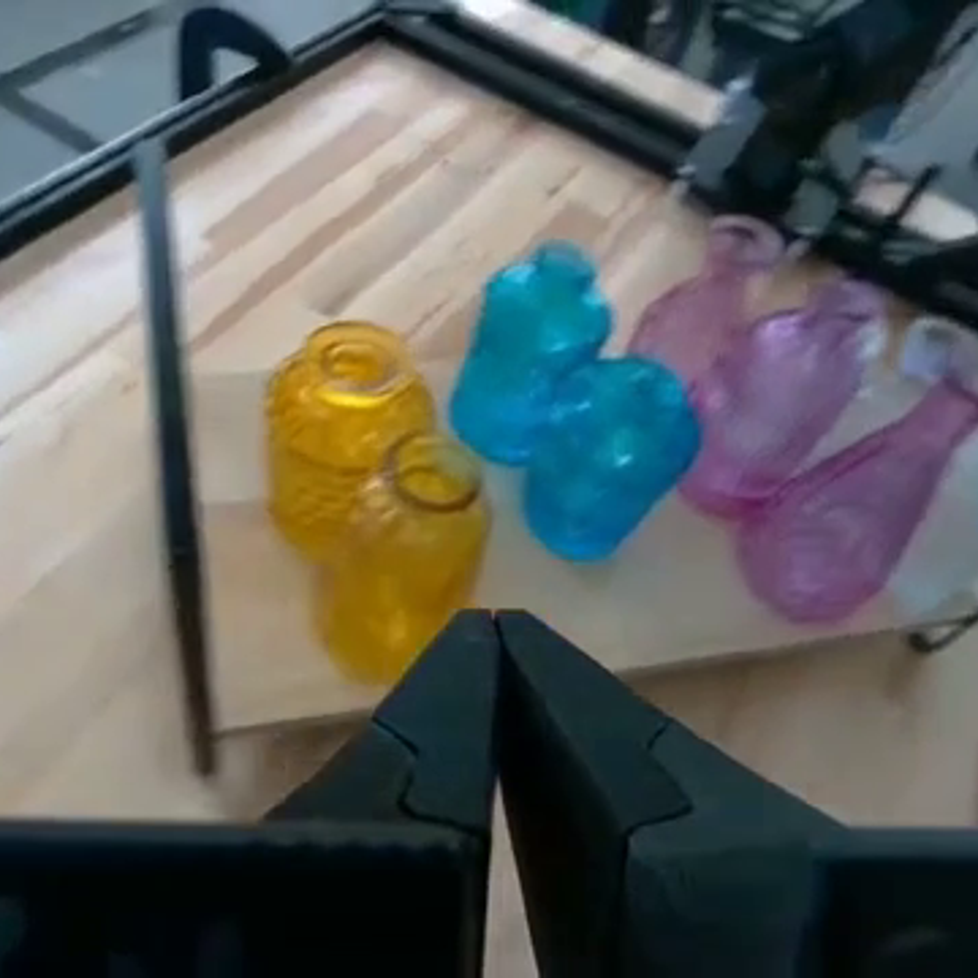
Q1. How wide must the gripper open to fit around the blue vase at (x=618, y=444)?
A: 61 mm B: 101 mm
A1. A

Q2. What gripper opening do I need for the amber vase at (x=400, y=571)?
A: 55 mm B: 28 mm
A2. A

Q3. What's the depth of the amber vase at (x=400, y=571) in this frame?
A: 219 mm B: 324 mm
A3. B

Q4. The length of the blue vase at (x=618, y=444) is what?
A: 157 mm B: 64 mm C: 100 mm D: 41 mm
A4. C

